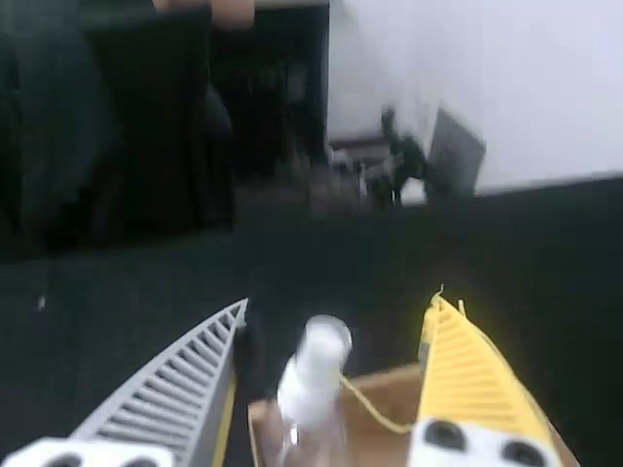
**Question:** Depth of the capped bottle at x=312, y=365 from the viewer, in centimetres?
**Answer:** 15.8 cm

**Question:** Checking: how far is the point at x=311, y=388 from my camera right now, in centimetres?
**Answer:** 16.5 cm

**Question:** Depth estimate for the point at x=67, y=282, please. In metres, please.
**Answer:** 0.396 m

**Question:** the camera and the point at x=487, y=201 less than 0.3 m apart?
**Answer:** nope

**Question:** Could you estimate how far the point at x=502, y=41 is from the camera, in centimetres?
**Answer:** 103.1 cm

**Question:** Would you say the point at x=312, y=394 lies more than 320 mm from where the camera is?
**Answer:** nope

